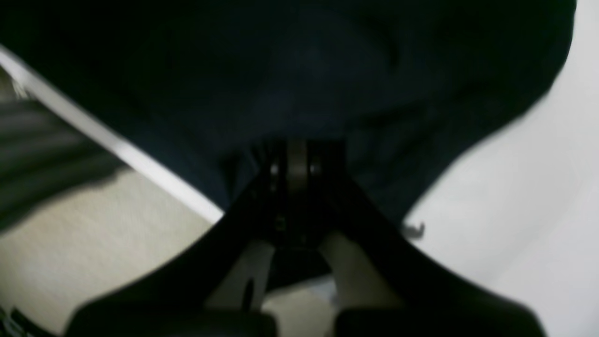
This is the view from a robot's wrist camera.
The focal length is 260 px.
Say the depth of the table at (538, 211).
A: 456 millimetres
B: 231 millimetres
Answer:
B: 231 millimetres
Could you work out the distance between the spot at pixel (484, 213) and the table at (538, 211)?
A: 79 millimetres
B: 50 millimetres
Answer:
B: 50 millimetres
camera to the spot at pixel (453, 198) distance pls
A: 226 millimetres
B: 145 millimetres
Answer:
A: 226 millimetres
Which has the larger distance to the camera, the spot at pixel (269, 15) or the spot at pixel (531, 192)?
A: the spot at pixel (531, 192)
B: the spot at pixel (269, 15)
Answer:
A: the spot at pixel (531, 192)
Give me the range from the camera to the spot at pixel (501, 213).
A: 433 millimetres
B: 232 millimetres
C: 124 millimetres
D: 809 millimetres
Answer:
B: 232 millimetres
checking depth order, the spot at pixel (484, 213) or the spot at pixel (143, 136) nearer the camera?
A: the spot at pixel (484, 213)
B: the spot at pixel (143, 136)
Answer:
B: the spot at pixel (143, 136)
